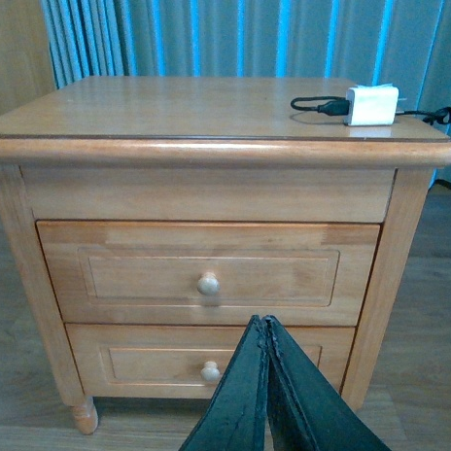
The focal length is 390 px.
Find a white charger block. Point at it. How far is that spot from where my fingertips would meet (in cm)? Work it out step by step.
Where the fingertips would meet: at (252, 324), depth ≈ 10.0 cm
White charger block: at (371, 102), depth ≈ 39.9 cm
Forward = object depth - fingertip depth = 39.9 - 10.0 = 29.9 cm
Right of the fingertips ≈ 14.7 cm
Down from the fingertips ≈ -16.3 cm
Distance = sqrt(forward^2 + right^2 + down^2) = sqrt(29.9^2 + 14.7^2 + (-16.3)^2) = 37.1 cm
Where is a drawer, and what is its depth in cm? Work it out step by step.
Location: (125, 272)
Edges: (50, 271), (368, 275)
Size in pixels = sqrt((368 - 50)^2 + (275 - 271)^2) = 318 px
Physical size ≈ 37.5 cm
Distance = focal length * physical size / size in pixels = 390 * 37.5 / 318 = 46.0 cm
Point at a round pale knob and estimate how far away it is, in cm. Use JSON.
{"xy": [207, 284], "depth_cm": 44.2}
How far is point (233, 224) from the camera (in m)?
0.421
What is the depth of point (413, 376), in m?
0.757
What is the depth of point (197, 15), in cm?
131.2
